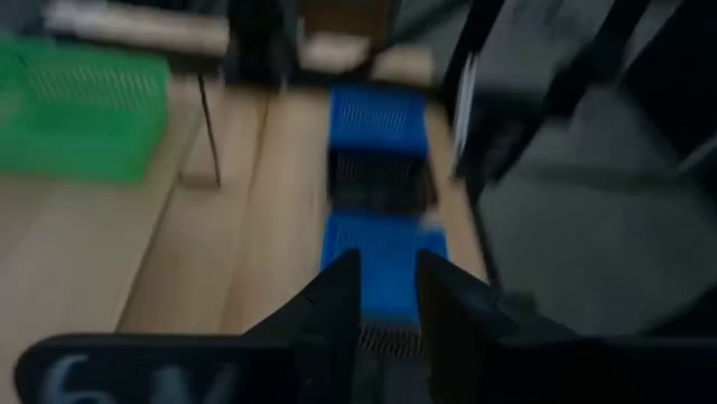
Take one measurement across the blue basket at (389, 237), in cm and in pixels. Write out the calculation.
True size ~ 12.5 cm
Edges: (376, 319), (388, 216)
Size in pixels = sqrt((388 - 376)**2 + (319 - 216)**2) = 104 px
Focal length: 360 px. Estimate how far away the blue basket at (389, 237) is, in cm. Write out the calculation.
Depth = focal length * true size / size in pixels = 360 * 12.5 / 104 = 43.3 cm
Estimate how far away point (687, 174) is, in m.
2.125
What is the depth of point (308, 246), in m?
0.471
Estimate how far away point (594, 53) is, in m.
0.649
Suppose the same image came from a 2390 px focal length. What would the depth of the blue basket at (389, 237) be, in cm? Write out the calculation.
Depth = focal length * true size / size in pixels = 2390 * 12.5 / 104 = 287.3 cm
